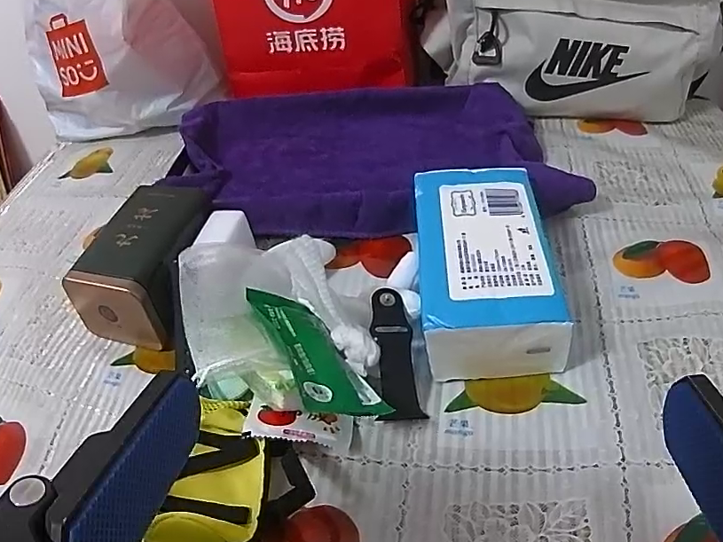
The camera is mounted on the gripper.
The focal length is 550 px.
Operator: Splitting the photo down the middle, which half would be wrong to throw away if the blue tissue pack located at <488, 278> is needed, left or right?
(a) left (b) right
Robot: (b)
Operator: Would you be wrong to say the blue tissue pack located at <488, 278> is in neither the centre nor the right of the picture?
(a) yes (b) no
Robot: (a)
